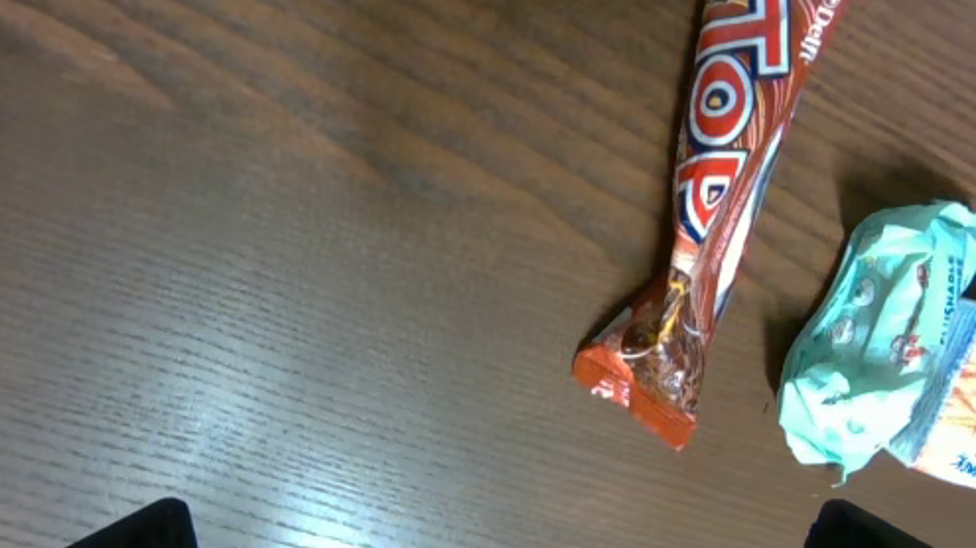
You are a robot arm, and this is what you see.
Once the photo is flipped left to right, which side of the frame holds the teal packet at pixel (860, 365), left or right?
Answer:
left
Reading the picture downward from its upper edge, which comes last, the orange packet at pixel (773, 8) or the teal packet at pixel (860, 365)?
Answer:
the teal packet
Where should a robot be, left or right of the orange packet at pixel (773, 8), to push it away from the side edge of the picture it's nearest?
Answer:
right
